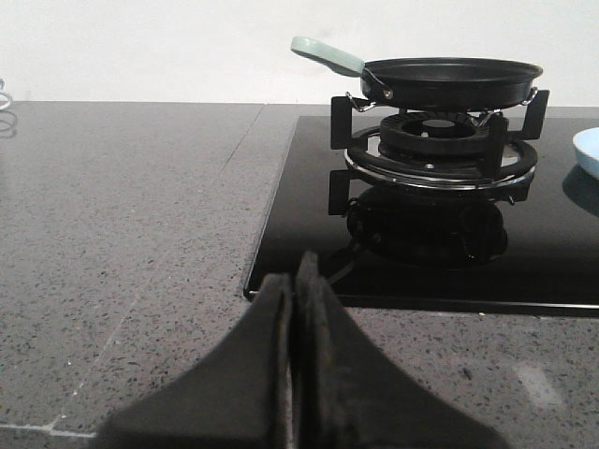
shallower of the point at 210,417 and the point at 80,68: The point at 210,417
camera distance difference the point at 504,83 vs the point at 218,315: 12 cm
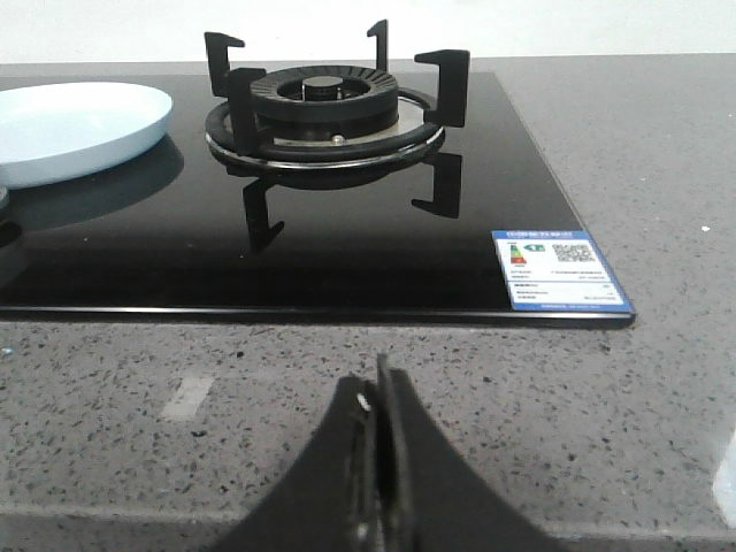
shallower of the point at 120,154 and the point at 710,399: The point at 710,399
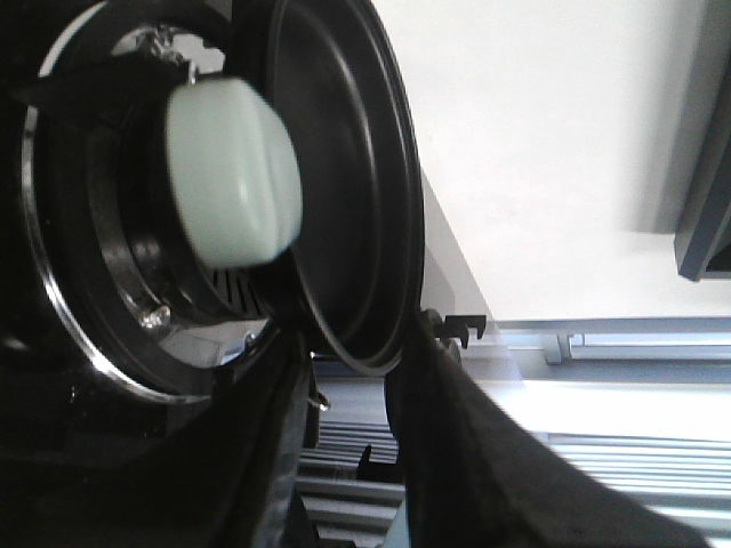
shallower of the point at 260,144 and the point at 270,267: The point at 260,144
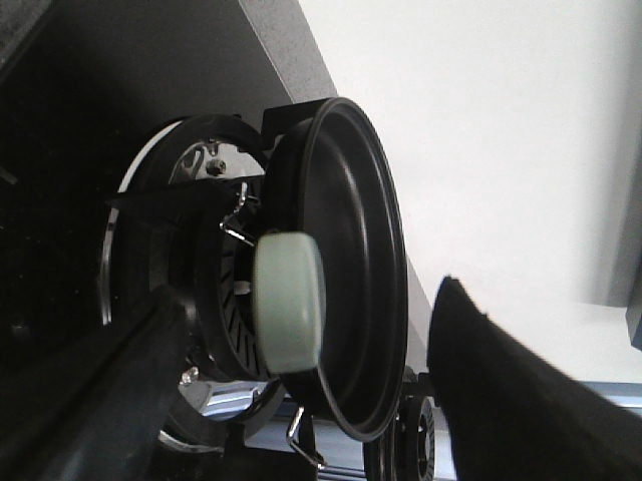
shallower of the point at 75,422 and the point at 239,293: The point at 75,422
